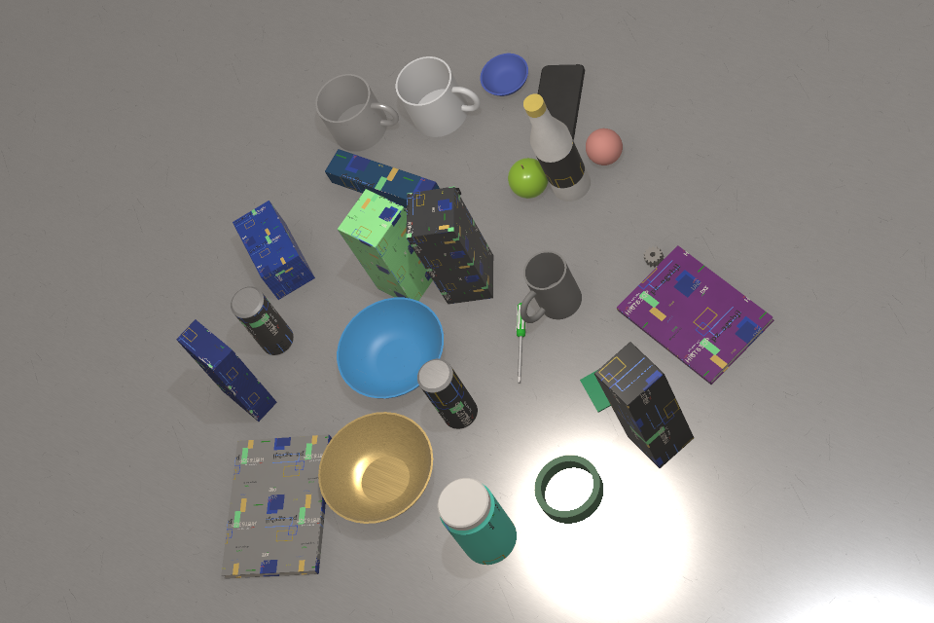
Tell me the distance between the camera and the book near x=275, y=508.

approximately 302 centimetres

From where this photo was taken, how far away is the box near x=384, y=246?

approximately 300 centimetres

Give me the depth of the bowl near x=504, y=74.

approximately 329 centimetres

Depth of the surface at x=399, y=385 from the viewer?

approximately 307 centimetres

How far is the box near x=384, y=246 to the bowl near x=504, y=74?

approximately 44 centimetres

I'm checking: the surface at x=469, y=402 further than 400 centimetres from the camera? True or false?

false

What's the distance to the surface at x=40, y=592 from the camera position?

approximately 309 centimetres

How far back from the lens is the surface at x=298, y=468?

approximately 304 centimetres

